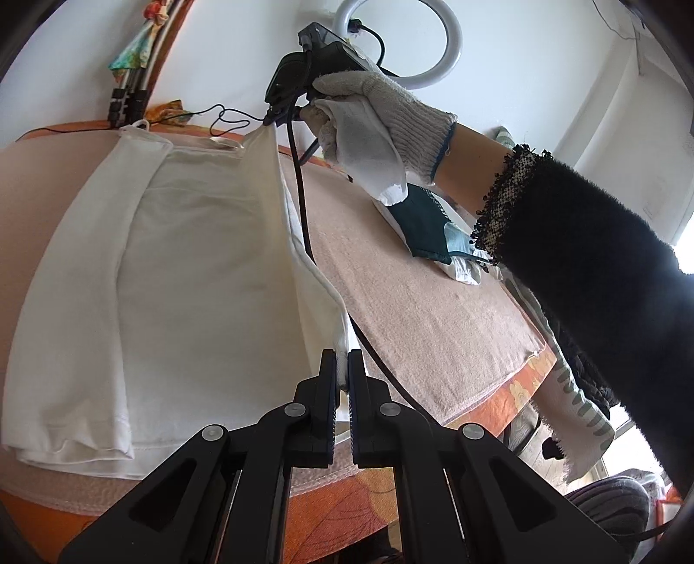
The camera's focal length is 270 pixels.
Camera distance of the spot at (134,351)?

0.111 metres

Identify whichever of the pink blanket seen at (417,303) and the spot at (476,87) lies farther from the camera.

the spot at (476,87)

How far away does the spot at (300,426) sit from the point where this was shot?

0.069 metres

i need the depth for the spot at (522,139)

0.730 metres

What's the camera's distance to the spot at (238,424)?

0.116 metres

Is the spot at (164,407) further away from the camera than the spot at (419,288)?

no

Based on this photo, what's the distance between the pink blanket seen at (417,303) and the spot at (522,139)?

0.946 metres

